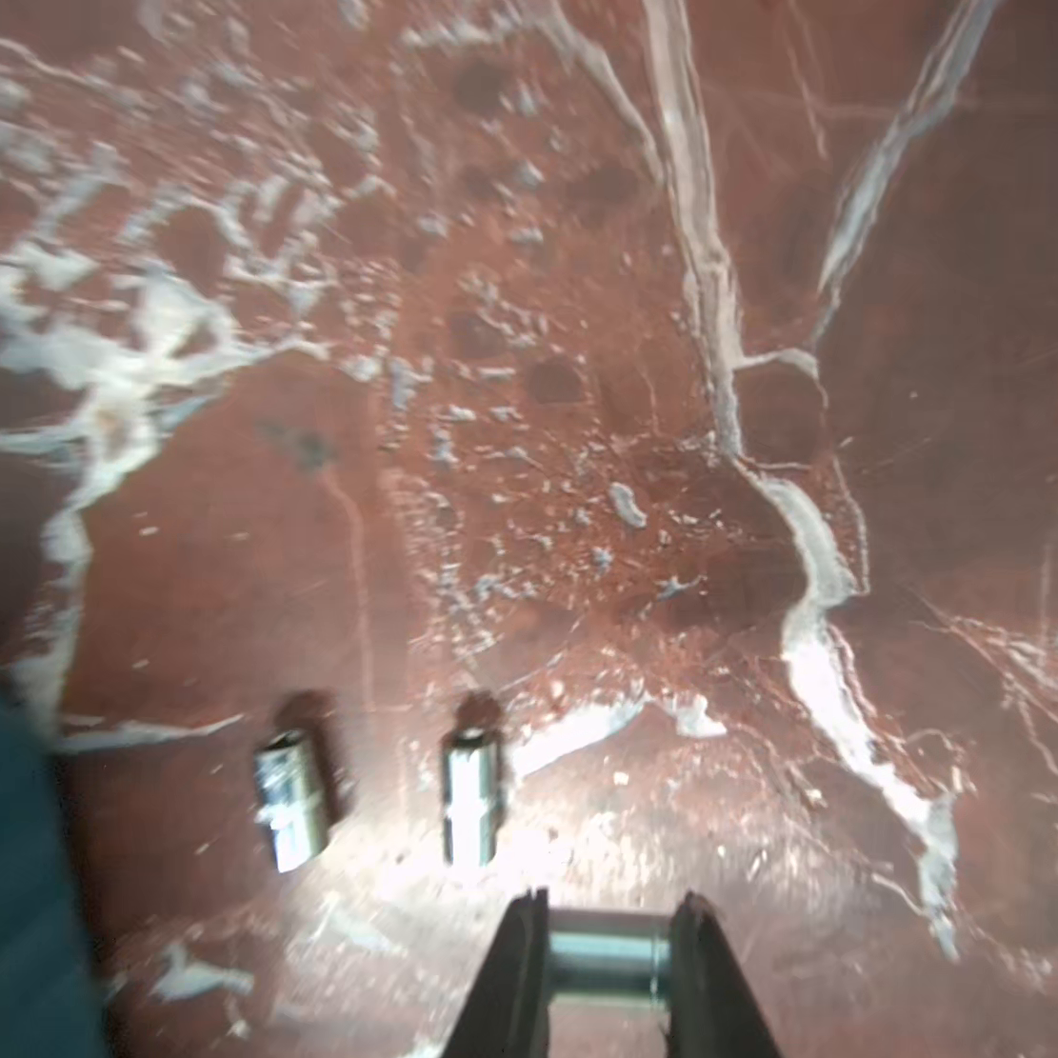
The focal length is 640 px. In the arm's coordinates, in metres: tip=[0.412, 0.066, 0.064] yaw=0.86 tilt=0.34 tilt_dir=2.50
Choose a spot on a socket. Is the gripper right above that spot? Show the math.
Socket: pixel (607, 956)
Where the gripper would land: (608, 928)
Offset right in the picture ≈ 0.000 m
Offset up in the picture ≈ -0.001 m
Picture right, in the arm's axes = (cos(yaw), sin(yaw)) = (cos(0.86), sin(0.86)) = (0.652, 0.758)
Picture up, in the arm's axes = (-sin(yaw), cos(yaw)) = (-0.758, 0.652)
Move = offset right × picture right + offset up × picture up = 0.000 × (0.652, 0.758) + (-0.001) × (-0.758, 0.652) = (0.001, -0.001) m
Goal = tip + move = (0.412, 0.066) + (0.001, -0.001) = (0.413, 0.065) m
Length of the move = √(0.001² + (-0.001)²) = 0.001 m
Lined up (within 0.02 m)? 0.001 < 0.02, so yes
